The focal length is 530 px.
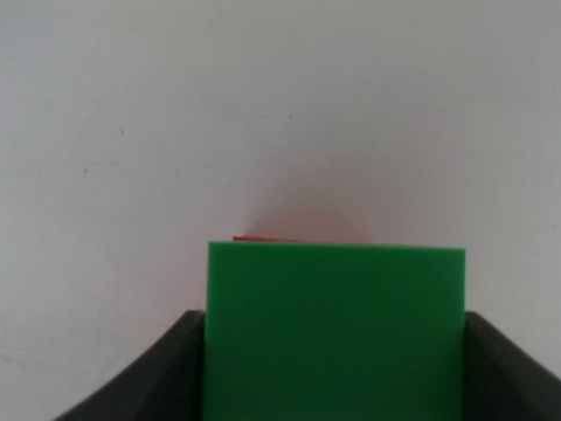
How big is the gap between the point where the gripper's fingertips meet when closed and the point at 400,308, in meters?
0.021

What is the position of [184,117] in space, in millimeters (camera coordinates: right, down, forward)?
(-36, -35, 199)

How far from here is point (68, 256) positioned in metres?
0.209

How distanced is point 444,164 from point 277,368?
0.137 m

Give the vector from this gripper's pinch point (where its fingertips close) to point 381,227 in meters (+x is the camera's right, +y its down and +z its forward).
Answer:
(0.031, -0.024, 0.095)

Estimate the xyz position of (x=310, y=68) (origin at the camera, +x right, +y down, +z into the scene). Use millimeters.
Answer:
(12, -56, 208)

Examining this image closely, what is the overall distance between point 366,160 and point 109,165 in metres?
0.100

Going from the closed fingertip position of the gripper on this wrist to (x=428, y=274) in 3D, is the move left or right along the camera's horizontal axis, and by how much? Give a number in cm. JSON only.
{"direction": "right", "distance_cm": 2.1}

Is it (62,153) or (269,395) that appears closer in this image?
(269,395)

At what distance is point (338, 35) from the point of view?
21.2 centimetres

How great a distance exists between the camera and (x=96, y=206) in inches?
8.09

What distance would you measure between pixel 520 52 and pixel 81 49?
0.175 meters

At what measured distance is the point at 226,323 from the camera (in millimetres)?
109

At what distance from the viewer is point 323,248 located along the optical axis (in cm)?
11.1

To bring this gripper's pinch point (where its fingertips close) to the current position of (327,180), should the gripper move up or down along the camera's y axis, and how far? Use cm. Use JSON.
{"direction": "up", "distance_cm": 4.3}

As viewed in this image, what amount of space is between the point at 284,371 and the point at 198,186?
105 millimetres

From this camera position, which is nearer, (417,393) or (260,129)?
(417,393)

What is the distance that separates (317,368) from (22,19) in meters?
0.177

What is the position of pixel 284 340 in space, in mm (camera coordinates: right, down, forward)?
(1, 27, 108)

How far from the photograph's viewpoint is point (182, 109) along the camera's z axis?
19.9cm

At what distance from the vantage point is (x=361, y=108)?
21.5 centimetres

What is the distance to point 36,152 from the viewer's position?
8.13 inches

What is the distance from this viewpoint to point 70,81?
204mm

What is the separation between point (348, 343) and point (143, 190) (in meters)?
0.119
